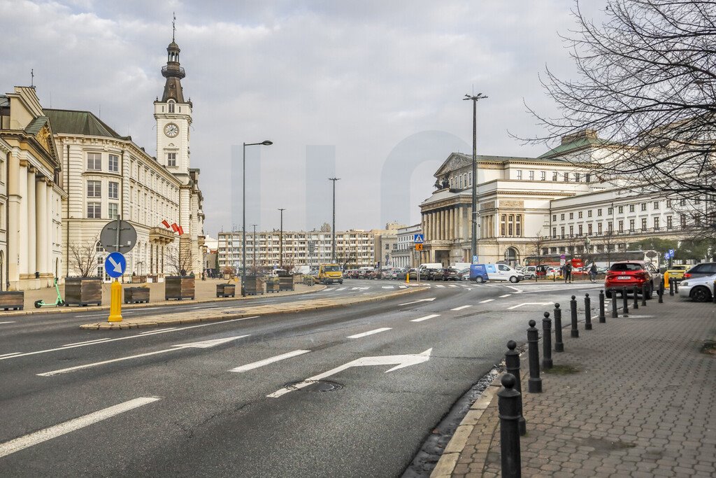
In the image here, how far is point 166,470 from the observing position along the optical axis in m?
4.98

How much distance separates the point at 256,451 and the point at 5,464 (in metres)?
2.00

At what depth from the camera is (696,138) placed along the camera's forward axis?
10.1 m

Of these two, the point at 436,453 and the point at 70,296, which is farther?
the point at 70,296

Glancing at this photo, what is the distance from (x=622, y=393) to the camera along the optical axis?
760 cm

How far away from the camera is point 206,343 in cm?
1266

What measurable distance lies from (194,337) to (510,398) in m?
10.9

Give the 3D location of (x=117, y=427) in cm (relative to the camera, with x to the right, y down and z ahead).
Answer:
(-236, 184, 616)

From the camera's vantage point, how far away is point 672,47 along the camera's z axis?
30.8ft

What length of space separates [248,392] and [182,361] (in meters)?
2.77

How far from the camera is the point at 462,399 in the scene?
7.96 metres

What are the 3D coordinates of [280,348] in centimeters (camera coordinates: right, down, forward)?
(-149, 208, 1201)

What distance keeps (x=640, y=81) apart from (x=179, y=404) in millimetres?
8058

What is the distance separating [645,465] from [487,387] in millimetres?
3642

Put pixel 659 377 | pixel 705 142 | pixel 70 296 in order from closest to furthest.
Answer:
pixel 659 377 → pixel 705 142 → pixel 70 296

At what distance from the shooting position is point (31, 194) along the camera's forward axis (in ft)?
154

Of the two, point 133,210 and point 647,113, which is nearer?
point 647,113

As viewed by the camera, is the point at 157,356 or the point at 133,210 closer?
the point at 157,356

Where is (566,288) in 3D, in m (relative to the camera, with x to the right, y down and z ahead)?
(13.19, 3.15, 39.84)

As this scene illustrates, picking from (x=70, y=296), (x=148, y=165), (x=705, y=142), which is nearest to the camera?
(x=705, y=142)

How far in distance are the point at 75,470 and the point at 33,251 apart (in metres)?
47.7

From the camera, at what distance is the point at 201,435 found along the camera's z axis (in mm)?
5961

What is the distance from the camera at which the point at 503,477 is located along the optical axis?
398cm
